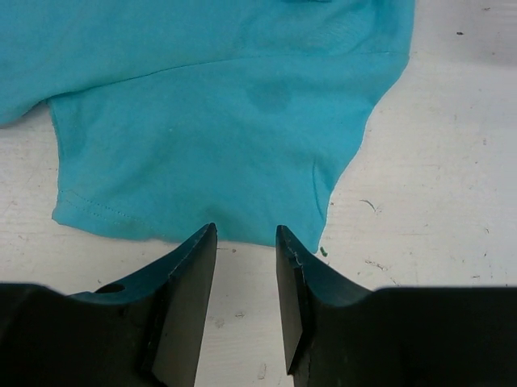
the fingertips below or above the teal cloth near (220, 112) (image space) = Below.
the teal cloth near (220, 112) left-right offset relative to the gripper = Left: 1.7 centimeters.
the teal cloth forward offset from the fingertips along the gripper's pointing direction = 7.8 centimeters.
